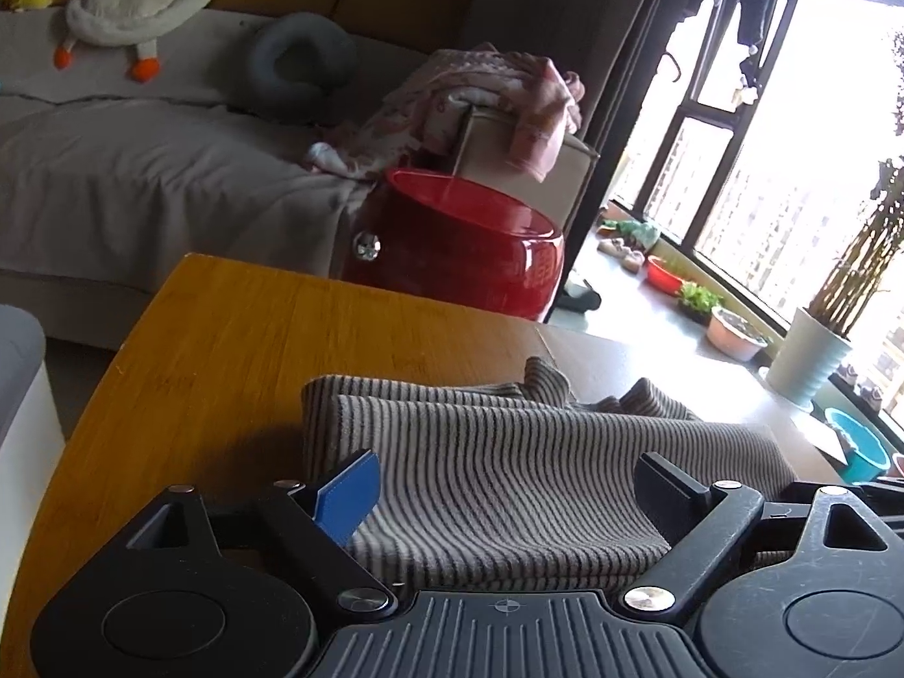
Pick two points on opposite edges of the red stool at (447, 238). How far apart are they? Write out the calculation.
Actual span ≈ 24.4 cm
Opposite edges: (356, 219), (562, 262)
Span in pixels = √((562 − 356)² + (262 − 219)²) = 210 px
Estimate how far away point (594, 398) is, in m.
0.327
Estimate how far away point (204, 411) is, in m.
0.188
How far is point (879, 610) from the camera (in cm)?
4.7
